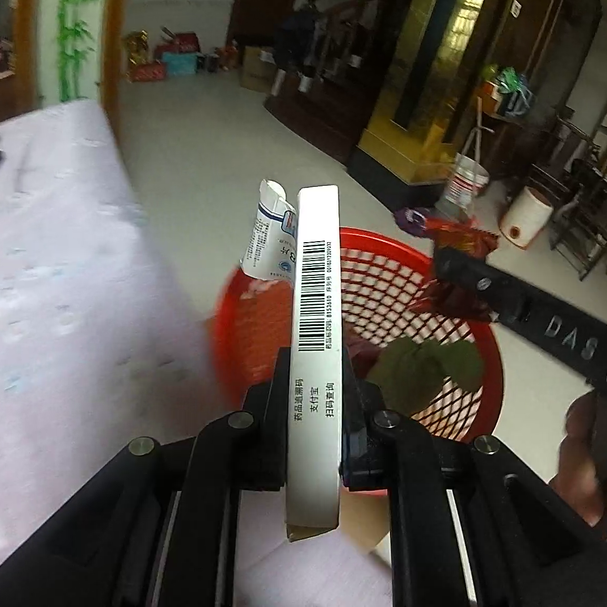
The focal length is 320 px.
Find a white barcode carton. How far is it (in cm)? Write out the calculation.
Position in the image: (316, 323)
Endpoints: (289, 362), (343, 364)
Span in pixels = √((343 − 289)² + (364 − 362)²) = 54 px
Real span ≈ 1.5 cm
Distance from the camera = focal length × real span / span in pixels = 320 × 1.5 / 54 = 8.9 cm
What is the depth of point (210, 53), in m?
3.267
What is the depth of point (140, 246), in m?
0.231
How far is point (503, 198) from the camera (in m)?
2.590
